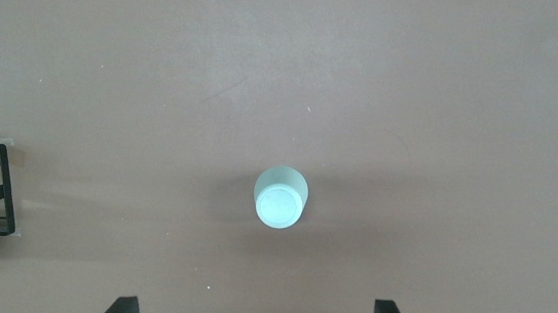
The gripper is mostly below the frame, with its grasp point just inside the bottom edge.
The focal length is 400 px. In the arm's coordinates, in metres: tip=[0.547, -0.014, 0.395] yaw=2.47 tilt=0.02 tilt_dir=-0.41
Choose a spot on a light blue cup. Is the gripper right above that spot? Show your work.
Light blue cup: at (281, 186)
Spot straight below the gripper: (280, 181)
Error right in the image ~ 0.000 m
Error up in the image ~ -0.005 m
Image right, in the arm's axes = (cos(yaw), sin(yaw)) = (cos(2.47), sin(2.47)) = (-0.783, 0.622)
Image up, in the arm's axes = (-sin(yaw), cos(yaw)) = (-0.622, -0.783)
Move = error right * image right + error up * image up = 0.000 * (-0.783, 0.622) + (-0.005) * (-0.622, -0.783) = (0.003, 0.004) m
New position = tip + move = (0.547, -0.014) + (0.003, 0.004) = (0.550, -0.010) m
Length of the move = sqrt(0.003**2 + 0.004**2) = 0.005 m
Lined up (within 0.02 m)? 0.005 < 0.02, so yes
